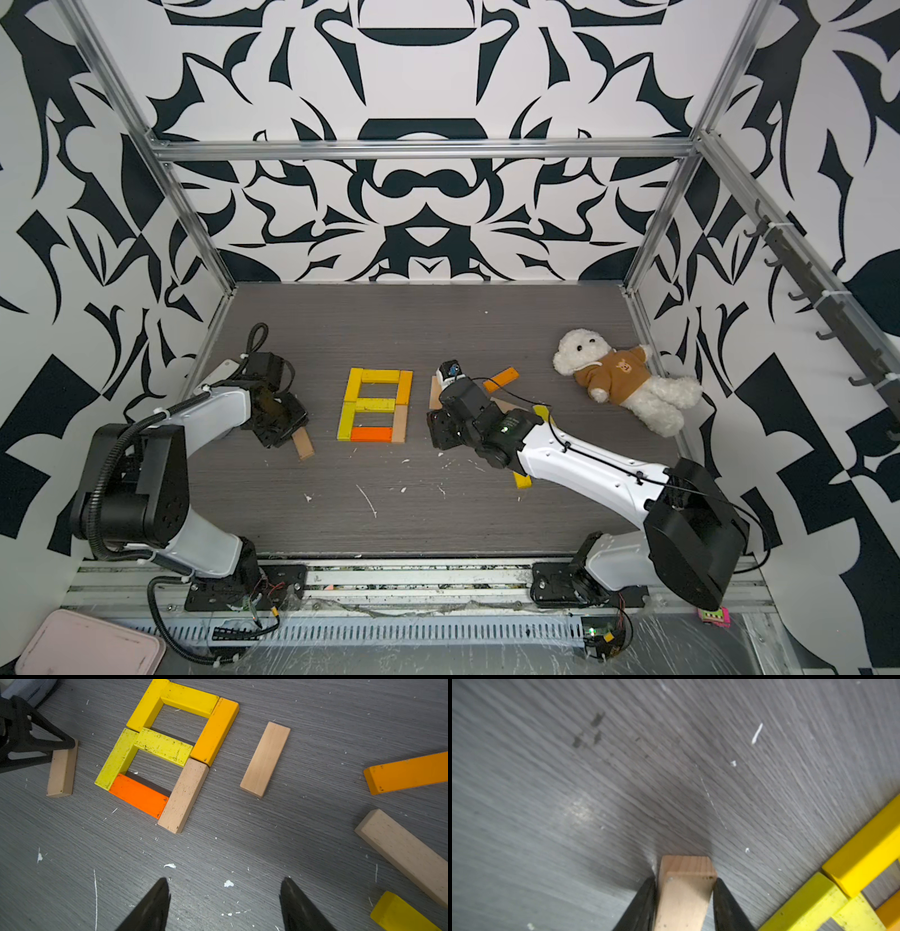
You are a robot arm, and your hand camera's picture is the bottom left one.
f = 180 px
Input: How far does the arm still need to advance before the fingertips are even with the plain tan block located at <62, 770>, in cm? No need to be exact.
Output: 19 cm
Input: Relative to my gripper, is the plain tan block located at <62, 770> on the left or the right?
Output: left
